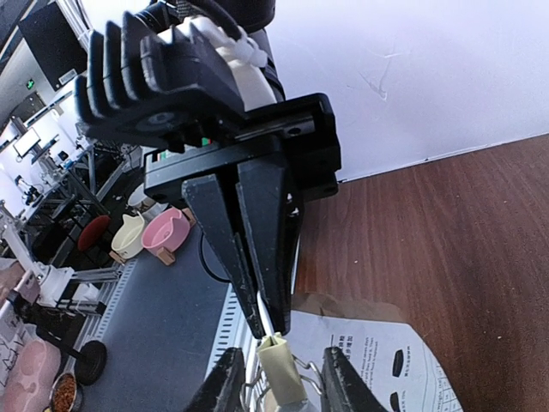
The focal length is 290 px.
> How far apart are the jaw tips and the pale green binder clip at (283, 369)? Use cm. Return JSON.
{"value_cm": 0.7}
